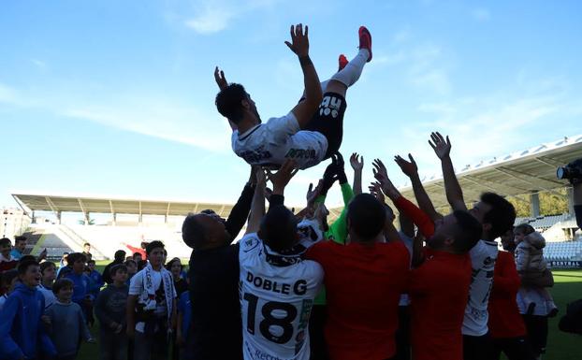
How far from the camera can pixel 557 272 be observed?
87.7 feet

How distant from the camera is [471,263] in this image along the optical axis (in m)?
3.33

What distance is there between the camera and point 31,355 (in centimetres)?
511

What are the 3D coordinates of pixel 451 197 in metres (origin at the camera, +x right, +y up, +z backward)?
(1.26, -0.14, -3.69)

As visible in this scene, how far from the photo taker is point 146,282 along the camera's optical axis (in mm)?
6270

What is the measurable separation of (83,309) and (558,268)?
30367 millimetres

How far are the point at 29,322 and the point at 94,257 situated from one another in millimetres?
46314

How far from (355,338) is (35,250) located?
5222 cm

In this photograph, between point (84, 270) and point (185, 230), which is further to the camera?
point (84, 270)

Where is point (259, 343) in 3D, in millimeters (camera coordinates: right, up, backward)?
(-187, -976, -2793)

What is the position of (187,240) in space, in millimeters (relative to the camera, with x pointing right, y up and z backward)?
(-719, -423, -3258)

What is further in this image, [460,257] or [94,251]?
[94,251]

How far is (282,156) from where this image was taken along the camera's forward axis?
3.40 m

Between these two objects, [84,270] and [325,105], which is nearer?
[325,105]

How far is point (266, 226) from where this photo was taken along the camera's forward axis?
8.68 ft

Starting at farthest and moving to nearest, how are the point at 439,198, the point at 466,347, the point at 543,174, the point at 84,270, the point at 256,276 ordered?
the point at 439,198
the point at 543,174
the point at 84,270
the point at 466,347
the point at 256,276

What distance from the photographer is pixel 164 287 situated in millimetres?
6371

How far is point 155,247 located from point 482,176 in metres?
35.5

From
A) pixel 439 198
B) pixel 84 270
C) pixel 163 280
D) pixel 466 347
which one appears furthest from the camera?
pixel 439 198

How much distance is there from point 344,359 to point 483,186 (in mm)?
40275

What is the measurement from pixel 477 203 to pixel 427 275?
52.9 inches

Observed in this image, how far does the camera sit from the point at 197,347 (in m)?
3.02

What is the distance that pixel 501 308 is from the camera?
15.0 feet
